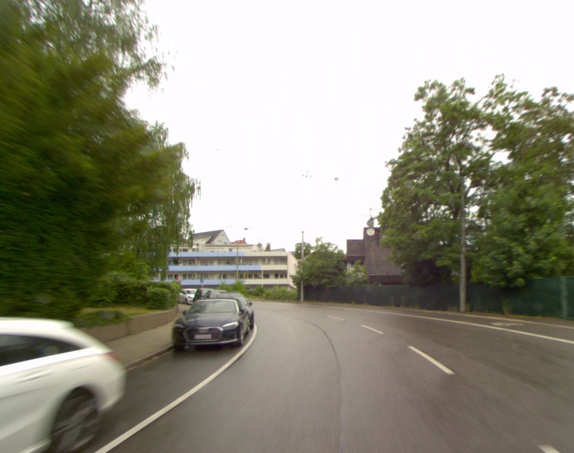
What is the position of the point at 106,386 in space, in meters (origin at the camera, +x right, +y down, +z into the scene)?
(-2.00, 1.84, 4.23)

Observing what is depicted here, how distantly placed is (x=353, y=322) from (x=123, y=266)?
1003cm

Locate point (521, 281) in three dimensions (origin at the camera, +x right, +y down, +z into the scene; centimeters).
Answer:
(1047, 228, 1373)

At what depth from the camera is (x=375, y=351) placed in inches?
335

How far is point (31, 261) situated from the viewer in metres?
8.12

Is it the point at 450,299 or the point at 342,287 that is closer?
the point at 450,299

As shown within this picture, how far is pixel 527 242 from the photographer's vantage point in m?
15.1

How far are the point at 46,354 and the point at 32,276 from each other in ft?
16.8

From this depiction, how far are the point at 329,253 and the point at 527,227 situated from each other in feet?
82.4

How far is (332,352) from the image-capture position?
29.6 ft

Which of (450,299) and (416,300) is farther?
(416,300)

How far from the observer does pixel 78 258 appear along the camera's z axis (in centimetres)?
941

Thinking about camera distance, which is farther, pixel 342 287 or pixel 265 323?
pixel 342 287

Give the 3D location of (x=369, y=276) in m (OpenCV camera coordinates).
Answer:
(8.02, 4.69, 32.50)

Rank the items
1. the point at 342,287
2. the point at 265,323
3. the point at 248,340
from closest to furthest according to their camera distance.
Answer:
the point at 248,340
the point at 265,323
the point at 342,287

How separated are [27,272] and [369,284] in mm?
28440

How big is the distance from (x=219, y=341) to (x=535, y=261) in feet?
50.5

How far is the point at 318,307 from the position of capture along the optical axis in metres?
29.7

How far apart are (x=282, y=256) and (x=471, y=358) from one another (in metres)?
65.6

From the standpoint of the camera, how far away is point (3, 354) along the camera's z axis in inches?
136

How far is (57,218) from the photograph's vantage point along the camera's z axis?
8.46 metres

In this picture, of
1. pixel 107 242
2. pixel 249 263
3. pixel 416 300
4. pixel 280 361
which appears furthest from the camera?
pixel 249 263

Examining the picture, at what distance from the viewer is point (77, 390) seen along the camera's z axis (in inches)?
150
